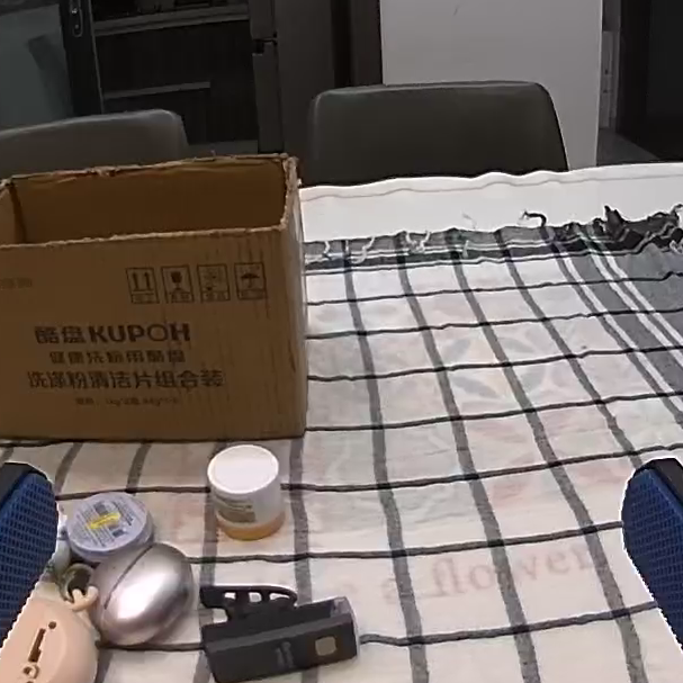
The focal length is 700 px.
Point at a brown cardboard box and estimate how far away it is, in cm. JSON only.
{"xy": [109, 303], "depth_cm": 39.1}
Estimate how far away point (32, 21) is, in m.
1.603
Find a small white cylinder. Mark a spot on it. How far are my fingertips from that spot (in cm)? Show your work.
Where the fingertips would meet: pixel (341, 459), depth ≈ 12.9 cm
Small white cylinder: pixel (246, 496), depth ≈ 35.3 cm
Forward = object depth - fingertip depth = 35.3 - 12.9 = 22.4 cm
Right of the fingertips ≈ -4.8 cm
Down from the fingertips ≈ 8.4 cm
Straight-line distance = √(forward² + right² + down²) = √(22.4² + (-4.8)² + 8.4²) = 24.4 cm
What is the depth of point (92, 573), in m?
0.324
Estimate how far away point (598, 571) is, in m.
0.327
